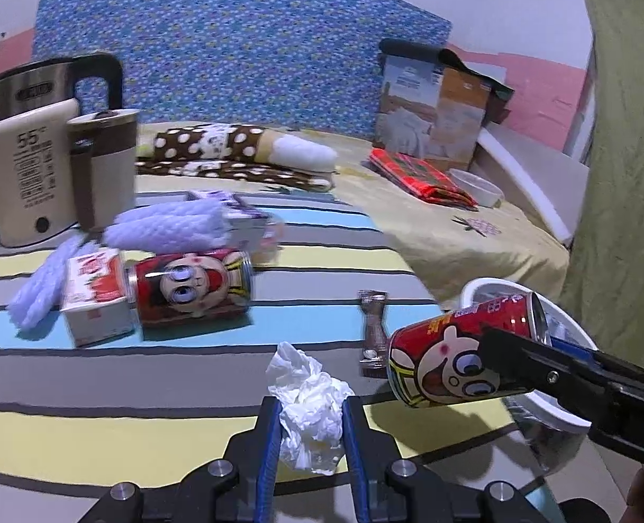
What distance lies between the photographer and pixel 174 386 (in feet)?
0.58

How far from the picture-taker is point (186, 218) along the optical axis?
225mm

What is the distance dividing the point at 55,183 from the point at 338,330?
355 mm

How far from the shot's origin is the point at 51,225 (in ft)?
0.95

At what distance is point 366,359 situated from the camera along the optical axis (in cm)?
22.7

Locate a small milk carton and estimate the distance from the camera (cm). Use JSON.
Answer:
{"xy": [98, 297], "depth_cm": 18.7}

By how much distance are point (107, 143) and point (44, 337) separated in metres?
0.20

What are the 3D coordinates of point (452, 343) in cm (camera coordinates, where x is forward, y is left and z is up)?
(14.3, -6.3, -3.7)

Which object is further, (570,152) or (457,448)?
(570,152)

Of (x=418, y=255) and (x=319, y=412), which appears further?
(x=418, y=255)

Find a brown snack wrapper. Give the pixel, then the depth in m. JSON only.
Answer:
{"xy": [373, 332], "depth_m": 0.249}

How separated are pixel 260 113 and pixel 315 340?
1.35 meters

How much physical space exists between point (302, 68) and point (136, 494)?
155.1cm

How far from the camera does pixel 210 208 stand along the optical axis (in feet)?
0.76

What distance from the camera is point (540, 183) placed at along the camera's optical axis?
1058mm

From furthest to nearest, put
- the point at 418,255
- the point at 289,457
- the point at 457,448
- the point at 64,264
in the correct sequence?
the point at 418,255
the point at 64,264
the point at 457,448
the point at 289,457

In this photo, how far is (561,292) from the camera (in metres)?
0.89

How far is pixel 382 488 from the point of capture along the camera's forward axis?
0.212ft

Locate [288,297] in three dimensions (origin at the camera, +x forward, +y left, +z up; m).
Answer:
(0.280, 0.029, -0.031)

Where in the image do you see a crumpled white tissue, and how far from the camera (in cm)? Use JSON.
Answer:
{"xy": [310, 422], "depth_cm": 10.6}
